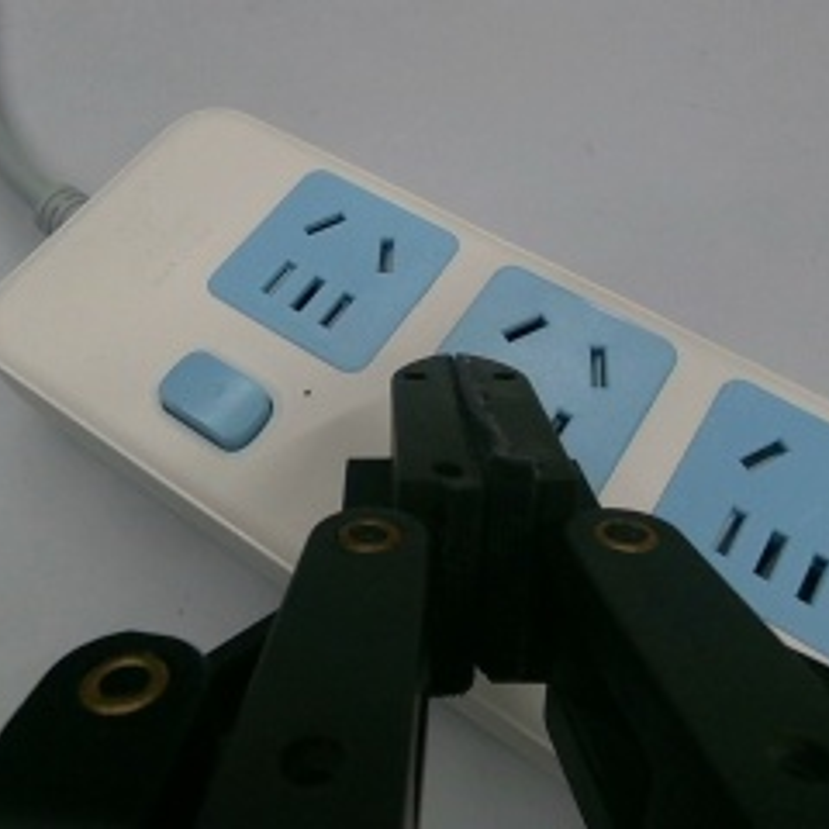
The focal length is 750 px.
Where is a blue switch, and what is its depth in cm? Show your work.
Pixel: (212, 402)
Edges: (196, 429), (235, 371)
Span in pixels = √((235 - 196)² + (429 - 371)²) = 70 px
True span ≈ 1.1 cm
Distance from the camera = focal length × true span / span in pixels = 750 × 1.1 / 70 = 11.8 cm
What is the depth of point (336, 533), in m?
0.073
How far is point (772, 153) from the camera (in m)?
0.182
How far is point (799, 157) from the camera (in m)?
0.181
